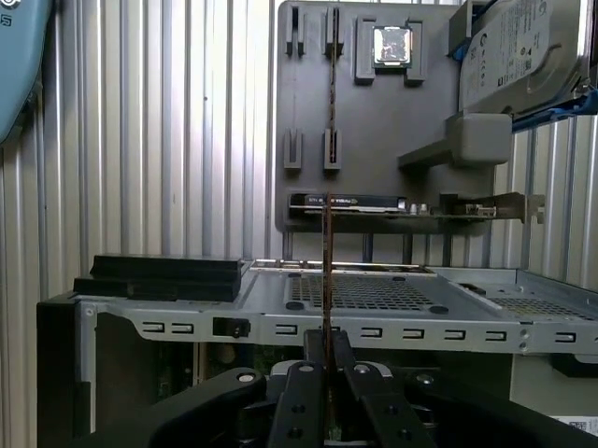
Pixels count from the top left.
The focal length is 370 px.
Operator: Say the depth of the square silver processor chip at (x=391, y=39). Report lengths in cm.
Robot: Around 32.8 centimeters.
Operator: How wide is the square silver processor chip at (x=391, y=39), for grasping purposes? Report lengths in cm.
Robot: Around 3.3 centimeters, I'd say.
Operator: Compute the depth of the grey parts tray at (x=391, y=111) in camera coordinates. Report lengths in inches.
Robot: Approximately 13.5 inches.
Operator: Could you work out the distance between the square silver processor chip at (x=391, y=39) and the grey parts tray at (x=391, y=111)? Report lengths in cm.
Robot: 6.2 centimeters
